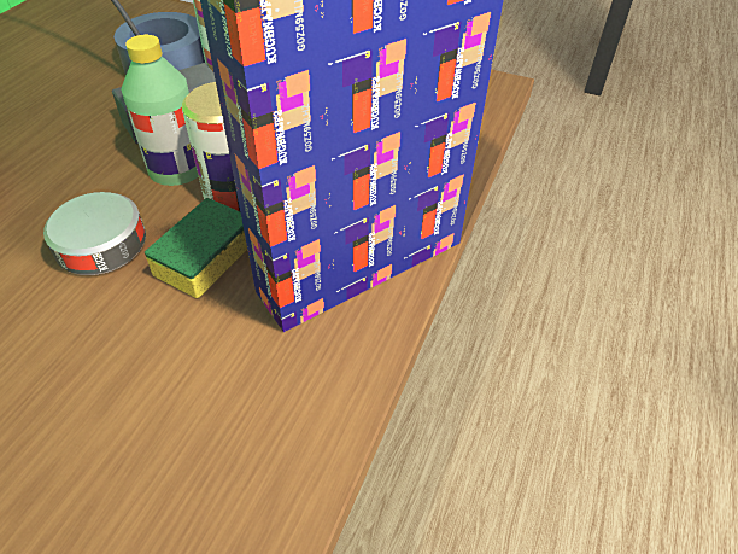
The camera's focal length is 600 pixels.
[request] What's the straight distance from the bottle at (158,112) over to the can at (94,233), in cm? Roughly is fine.
[reply] 13cm
[request] Find the distance between the bottle at (158,112) and the camera. Use cm. Roughly is fine.
[reply] 58cm
[request] Quick one: depth of the can at (94,233), in cm? Roughly is fine.
[reply] 55cm
[request] How far are the box at (355,93) and point (250,255) from each other, in cm? Roughly is fine.
[reply] 18cm
[request] Camera-to-sponge at (198,248) range, in cm? Roughly is fine.
[reply] 54cm
[request] Range to the box at (355,93), in cm? Roughly is fine.
[reply] 39cm
[request] the depth at point (332,220), in cm? Roughly is fine.
[reply] 46cm
[request] Which of point (422,178) or point (677,279) is the shorter distance from the camera?
[reply] Point (422,178)
